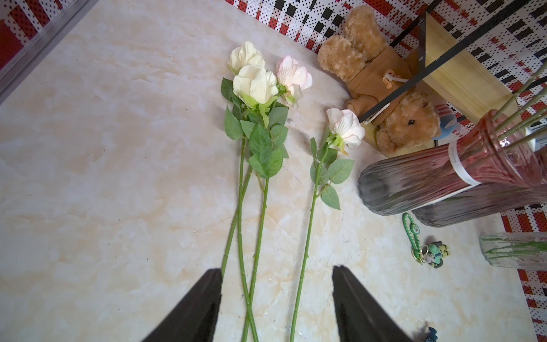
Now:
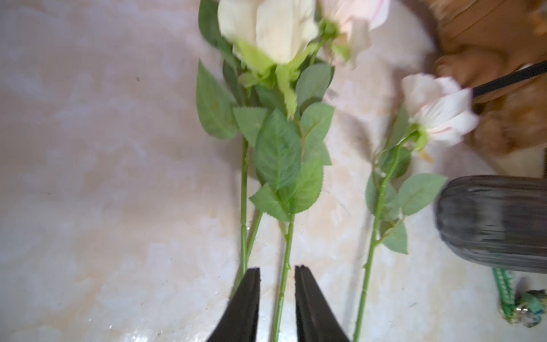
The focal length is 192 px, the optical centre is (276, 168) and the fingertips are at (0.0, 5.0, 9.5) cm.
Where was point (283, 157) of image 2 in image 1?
[262, 146]
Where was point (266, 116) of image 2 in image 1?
[254, 126]
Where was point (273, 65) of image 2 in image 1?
[257, 104]
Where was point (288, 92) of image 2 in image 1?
[264, 115]
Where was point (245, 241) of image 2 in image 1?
[241, 190]
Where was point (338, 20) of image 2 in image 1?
[286, 85]
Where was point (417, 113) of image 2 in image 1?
[334, 128]
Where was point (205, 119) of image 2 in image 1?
[226, 128]
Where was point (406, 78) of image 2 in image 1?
[328, 110]
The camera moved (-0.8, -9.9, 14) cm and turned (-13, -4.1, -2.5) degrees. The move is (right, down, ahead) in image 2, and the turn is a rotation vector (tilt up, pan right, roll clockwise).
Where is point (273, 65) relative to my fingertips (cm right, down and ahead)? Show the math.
In image 1: (257, 104)
Lens distortion: small, but non-square pixels can throw off triangulation
Estimated depth: about 14.5 cm
Right of the camera: about -0.2 cm
Down from the camera: about -7.3 cm
From the fingertips = (right, down, depth) - fingertips = (-0.2, -7.3, 14.5) - (0.0, 5.0, 9.5) = (-0.2, -12.3, 5.0) cm
Between the fingers? no
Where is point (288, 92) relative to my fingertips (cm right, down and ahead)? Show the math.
In image 1: (264, 115)
Lens distortion: small, but non-square pixels can throw off triangulation
Estimated depth: about 14.8 cm
Right of the camera: about 0.9 cm
Down from the camera: about -5.5 cm
From the fingertips = (right, down, depth) - fingertips = (0.9, -5.5, 14.8) - (0.0, 5.0, 9.5) = (0.9, -10.5, 5.3) cm
Between the fingers? no
